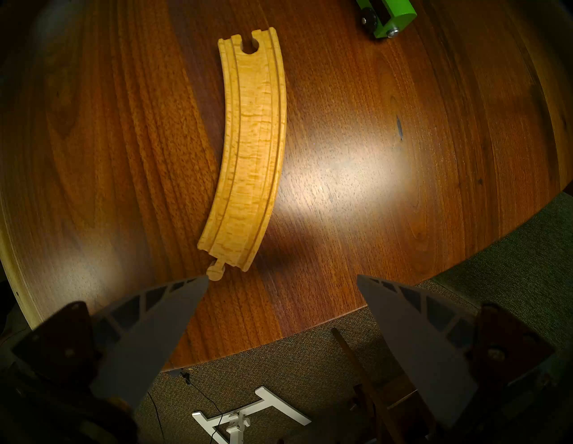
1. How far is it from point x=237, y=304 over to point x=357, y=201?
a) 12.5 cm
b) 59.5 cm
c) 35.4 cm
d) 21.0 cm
a
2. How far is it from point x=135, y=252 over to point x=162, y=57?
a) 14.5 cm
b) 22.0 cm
a
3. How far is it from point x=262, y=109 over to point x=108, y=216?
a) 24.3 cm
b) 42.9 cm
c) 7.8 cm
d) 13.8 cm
d
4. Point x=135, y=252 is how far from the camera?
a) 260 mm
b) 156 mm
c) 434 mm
b
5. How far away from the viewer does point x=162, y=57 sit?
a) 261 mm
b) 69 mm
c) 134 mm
c
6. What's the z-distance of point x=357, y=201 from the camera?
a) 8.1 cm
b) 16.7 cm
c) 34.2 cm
b
